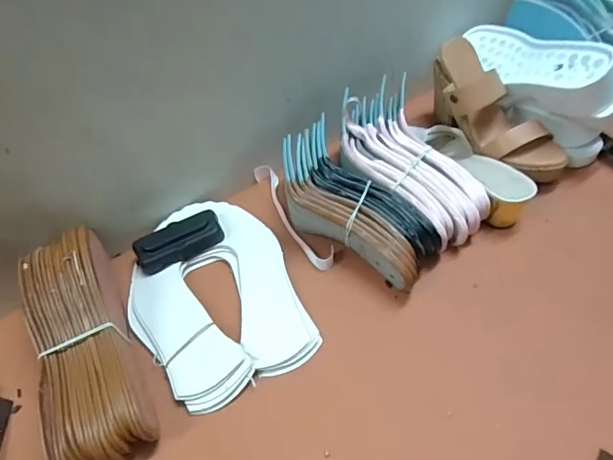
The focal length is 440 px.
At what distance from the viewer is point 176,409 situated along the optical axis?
447 mm

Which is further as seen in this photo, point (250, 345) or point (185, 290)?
point (185, 290)

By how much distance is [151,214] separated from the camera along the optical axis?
22.52 inches

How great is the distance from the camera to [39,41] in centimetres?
41.1

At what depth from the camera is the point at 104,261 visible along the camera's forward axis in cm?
51.1

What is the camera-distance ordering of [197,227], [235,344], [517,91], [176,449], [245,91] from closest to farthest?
[176,449] < [235,344] < [197,227] < [517,91] < [245,91]

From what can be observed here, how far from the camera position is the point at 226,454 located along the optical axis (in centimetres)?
41.7

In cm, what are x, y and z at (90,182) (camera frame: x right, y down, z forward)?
(-24.6, -5.4, 50.5)

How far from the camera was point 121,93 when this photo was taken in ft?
1.60

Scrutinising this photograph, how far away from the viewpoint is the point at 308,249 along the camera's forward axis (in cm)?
55.1

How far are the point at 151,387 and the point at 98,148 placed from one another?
0.27 meters

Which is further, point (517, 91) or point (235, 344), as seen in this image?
point (517, 91)

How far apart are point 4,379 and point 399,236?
45.1cm

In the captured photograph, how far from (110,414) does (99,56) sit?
13.84 inches

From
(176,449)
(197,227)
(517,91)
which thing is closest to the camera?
(176,449)

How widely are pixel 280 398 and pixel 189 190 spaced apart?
29.4 cm

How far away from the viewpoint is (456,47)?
1.985 ft

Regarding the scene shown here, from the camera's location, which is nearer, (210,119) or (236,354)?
(236,354)

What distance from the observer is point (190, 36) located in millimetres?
520

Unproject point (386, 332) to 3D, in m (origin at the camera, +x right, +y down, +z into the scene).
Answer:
(0.087, 0.111, 0.484)

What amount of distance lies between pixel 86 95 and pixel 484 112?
48.9cm

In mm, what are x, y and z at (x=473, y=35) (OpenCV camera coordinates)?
(262, -305, 697)

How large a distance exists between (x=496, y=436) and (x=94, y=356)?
397mm
